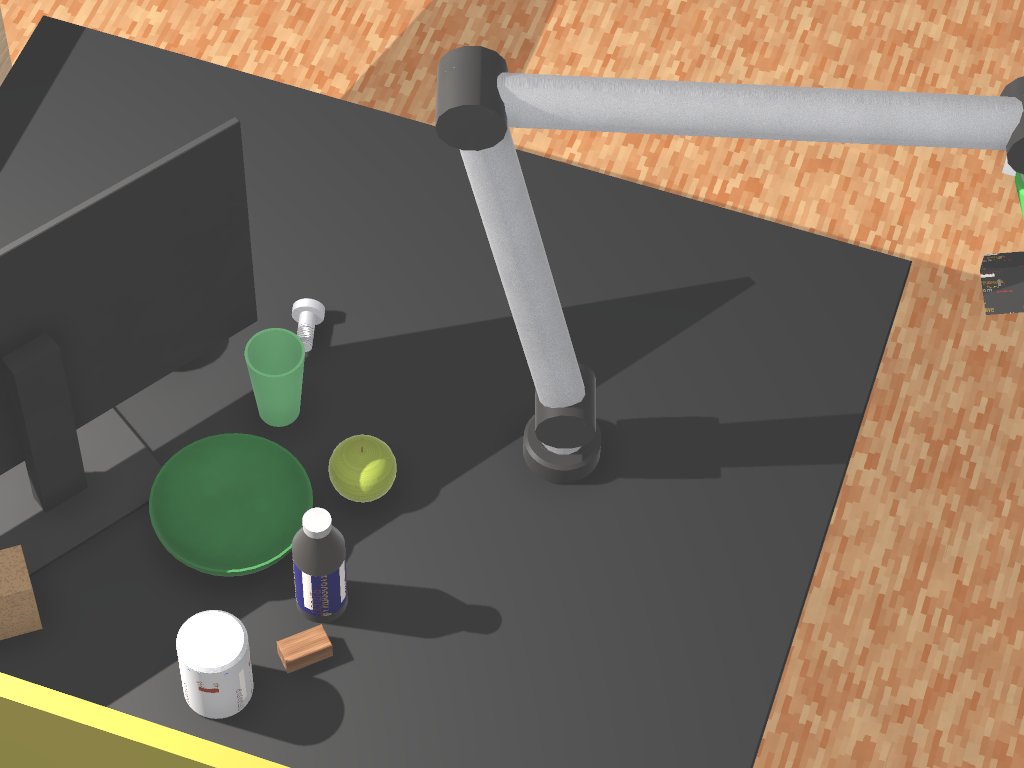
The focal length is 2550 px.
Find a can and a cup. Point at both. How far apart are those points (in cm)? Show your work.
Can: at (215, 664), depth ~ 260.6 cm
Cup: at (276, 374), depth ~ 289.9 cm
Offset across the image ~ 30.0 cm
Depth offset = 289.9 - 260.6 = 29.3 cm
Distance = sqrt(offset across the image**2 + depth offset**2) = sqrt(30.0**2 + 29.3**2) = 41.9 cm
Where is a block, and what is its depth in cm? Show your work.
Location: (304, 648)
Edges: (280, 658), (328, 639)
Size in pixels = sqrt((328 - 280)**2 + (658 - 639)**2) = 52 px
Actual size ~ 5.5 cm
Depth = focal length * actual size / size in pixels = 2550 * 5.5 / 52 = 269.7 cm
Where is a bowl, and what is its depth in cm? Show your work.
Location: (230, 504)
Edges: (197, 569), (260, 437)
Size in pixels = sqrt((260 - 197)**2 + (569 - 437)**2) = 146 px
Actual size ~ 16.6 cm
Depth = focal length * actual size / size in pixels = 2550 * 16.6 / 146 = 289.9 cm
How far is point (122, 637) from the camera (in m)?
2.745
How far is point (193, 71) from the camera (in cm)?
320.0
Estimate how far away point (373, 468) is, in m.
2.800
